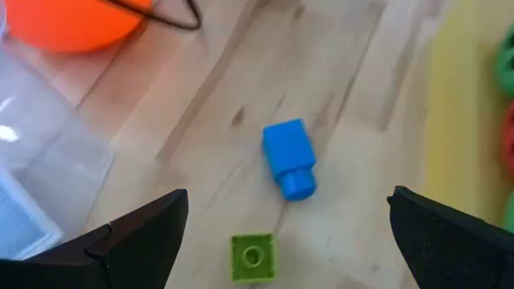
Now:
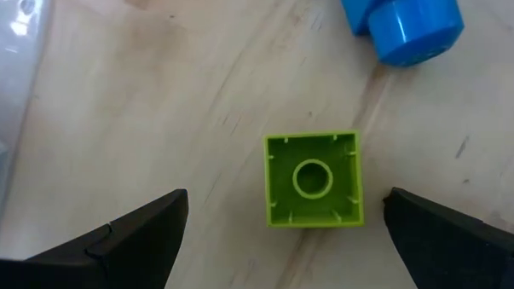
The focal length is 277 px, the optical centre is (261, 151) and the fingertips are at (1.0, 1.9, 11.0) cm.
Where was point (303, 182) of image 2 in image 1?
[249, 258]
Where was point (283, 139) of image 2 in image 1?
[238, 237]
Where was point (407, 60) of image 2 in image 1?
[298, 197]
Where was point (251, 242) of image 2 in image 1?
out of view
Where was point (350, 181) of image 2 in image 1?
[270, 257]
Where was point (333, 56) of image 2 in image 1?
[264, 194]
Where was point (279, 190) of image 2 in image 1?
[236, 263]
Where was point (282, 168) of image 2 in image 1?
[238, 251]
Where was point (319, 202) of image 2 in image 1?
[256, 269]
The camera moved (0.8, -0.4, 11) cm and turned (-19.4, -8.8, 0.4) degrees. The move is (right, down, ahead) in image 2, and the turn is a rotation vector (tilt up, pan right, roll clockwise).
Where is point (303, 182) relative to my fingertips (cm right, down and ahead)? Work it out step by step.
Same point in image 1: (249, 258)
Lens distortion: small, but the shift is too small to rely on once the turn is undone
Estimated depth ≈ 9.7 cm
Right of the camera = (x - centre x) * depth / focal length = (303 - 261) * 9.7 / 277 = 1.5 cm
Down from the camera = (y - centre y) * depth / focal length = (182 - 151) * 9.7 / 277 = 1.1 cm
From the fingertips = (right, down, depth) - fingertips = (1.5, 1.1, 9.7) - (1.0, 1.9, 11.0) = (0.5, -0.8, -1.3) cm
If I closed now, would that point be between the fingertips? maybe
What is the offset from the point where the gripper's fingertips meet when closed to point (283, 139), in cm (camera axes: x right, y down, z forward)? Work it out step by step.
Same point in image 1: (238, 237)
Lens distortion: small
Corrected for the turn = (238, 237) rotated by (19.4, 8.8, -0.4) degrees = (281, 140)
Shift in x = 281 - 283 = -2 px, too small to triangulate
Estimated depth ≈ 9.3 cm
Right of the camera = (x - centre x) * depth / focal length = (283 - 261) * 9.3 / 277 = 0.7 cm
Down from the camera = (y - centre y) * depth / focal length = (139 - 151) * 9.3 / 277 = -0.4 cm
From the fingertips = (right, down, depth) - fingertips = (0.7, -0.4, 9.3) - (1.0, 1.9, 11.0) = (-0.3, -2.3, -1.7) cm
If I closed now, would that point be between the fingertips? no
